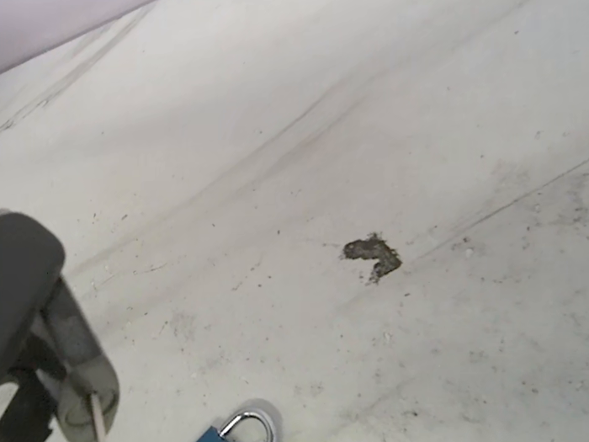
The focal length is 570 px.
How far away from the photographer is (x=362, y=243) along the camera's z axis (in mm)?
335

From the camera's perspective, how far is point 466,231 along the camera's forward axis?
316 mm

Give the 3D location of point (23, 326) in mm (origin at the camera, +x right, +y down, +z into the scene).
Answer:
(-46, 17, 89)

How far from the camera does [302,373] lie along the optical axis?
1.026 feet

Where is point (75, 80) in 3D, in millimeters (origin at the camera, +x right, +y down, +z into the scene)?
(-222, -136, 549)

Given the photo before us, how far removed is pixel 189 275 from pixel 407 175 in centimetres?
14.2

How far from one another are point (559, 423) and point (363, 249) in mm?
114

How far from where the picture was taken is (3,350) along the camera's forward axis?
3.30 inches

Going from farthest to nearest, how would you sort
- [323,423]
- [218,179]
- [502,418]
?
[218,179] > [323,423] > [502,418]

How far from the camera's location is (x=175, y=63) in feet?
1.588

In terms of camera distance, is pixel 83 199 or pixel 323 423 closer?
pixel 323 423

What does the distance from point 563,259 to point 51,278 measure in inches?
9.81

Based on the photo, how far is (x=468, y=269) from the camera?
306mm

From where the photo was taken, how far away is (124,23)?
0.552 metres

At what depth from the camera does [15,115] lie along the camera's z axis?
22.71 inches

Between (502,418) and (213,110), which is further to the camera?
(213,110)

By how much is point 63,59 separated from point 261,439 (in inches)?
17.73

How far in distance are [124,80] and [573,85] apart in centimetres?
34.2

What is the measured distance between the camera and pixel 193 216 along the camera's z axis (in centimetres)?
39.6

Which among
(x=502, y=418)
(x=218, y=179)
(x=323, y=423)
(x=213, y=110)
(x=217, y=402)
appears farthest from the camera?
(x=213, y=110)

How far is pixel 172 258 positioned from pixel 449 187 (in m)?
0.174

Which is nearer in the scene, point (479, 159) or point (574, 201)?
point (574, 201)

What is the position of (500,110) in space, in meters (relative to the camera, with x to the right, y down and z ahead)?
(0.098, -0.052, 0.339)
